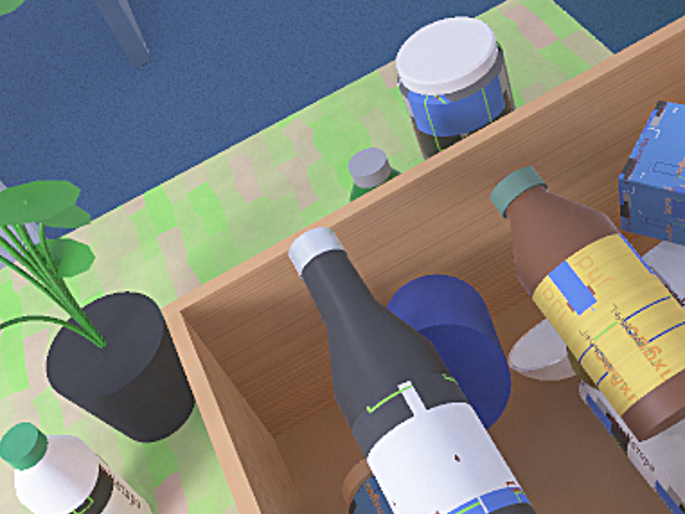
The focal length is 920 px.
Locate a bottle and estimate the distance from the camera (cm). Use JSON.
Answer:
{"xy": [610, 308], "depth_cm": 48.0}

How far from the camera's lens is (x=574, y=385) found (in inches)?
25.85

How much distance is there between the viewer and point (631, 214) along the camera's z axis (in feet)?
1.921

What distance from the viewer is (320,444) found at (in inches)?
27.12

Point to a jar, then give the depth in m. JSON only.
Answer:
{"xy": [453, 81], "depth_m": 0.752}

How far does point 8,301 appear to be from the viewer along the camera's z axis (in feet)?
3.019

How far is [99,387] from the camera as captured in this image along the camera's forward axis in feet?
2.212

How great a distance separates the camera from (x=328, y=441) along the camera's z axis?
2.260 feet

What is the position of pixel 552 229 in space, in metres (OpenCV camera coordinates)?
(0.112, -0.014, 0.503)

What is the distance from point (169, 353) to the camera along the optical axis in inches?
27.68

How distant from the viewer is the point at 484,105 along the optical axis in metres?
0.773
